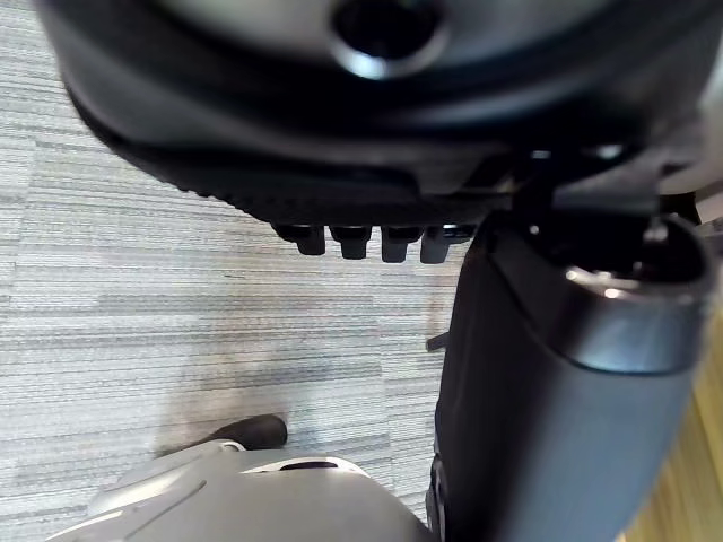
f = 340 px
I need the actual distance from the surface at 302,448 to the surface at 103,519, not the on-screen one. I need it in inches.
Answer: 16.2
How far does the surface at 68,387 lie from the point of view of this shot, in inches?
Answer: 17.8
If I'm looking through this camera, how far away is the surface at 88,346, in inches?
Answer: 18.5
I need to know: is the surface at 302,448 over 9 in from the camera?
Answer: yes
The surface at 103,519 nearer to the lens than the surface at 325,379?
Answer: yes
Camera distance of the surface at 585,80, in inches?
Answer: 1.6
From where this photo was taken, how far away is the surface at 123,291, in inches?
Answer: 19.6
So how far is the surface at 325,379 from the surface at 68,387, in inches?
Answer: 13.9
